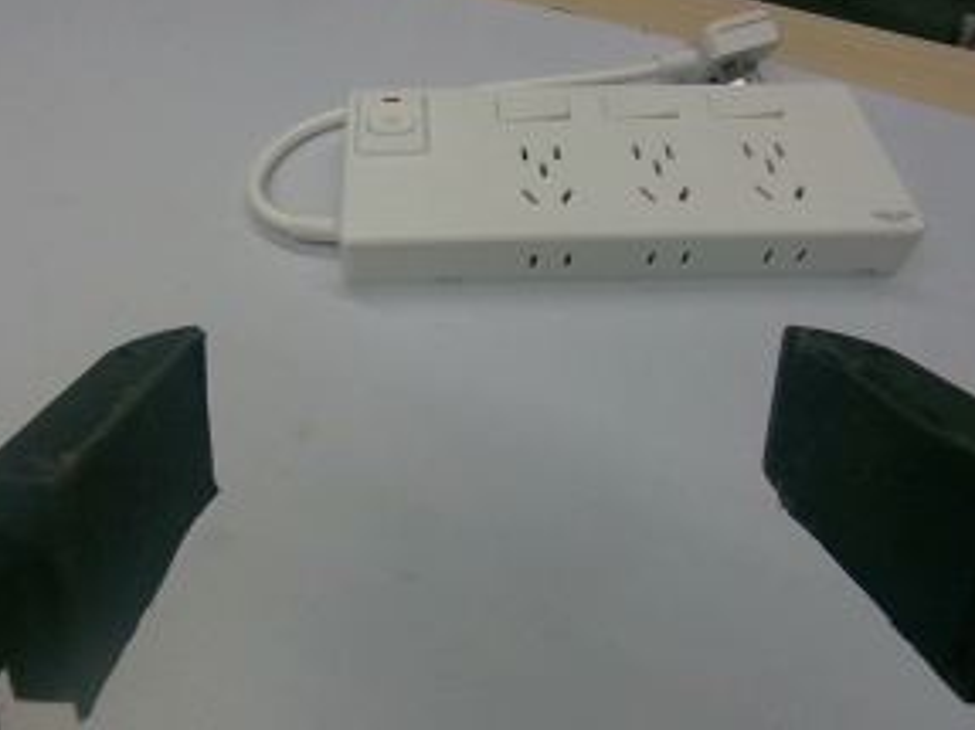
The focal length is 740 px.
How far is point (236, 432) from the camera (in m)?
0.243
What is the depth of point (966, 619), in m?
0.069
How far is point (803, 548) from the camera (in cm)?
22.0
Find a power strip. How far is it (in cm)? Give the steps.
Pixel: (633, 181)
Endpoints: (343, 187), (897, 178)
Apparent size = √((897 - 343)² + (187 - 178)²) = 554 px
Actual size ≈ 20.9 cm
Depth = focal length × actual size / apparent size = 740 × 20.9 / 554 = 27.9 cm
